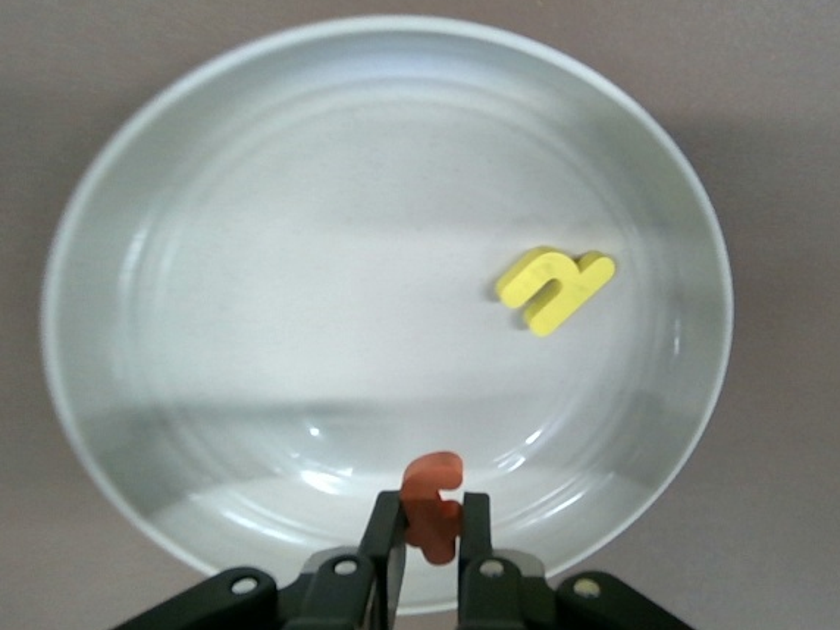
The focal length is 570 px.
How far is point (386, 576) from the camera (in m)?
0.13
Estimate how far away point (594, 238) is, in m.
0.18
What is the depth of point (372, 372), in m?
0.19
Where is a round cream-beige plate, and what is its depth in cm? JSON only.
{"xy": [221, 260], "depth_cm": 16.6}
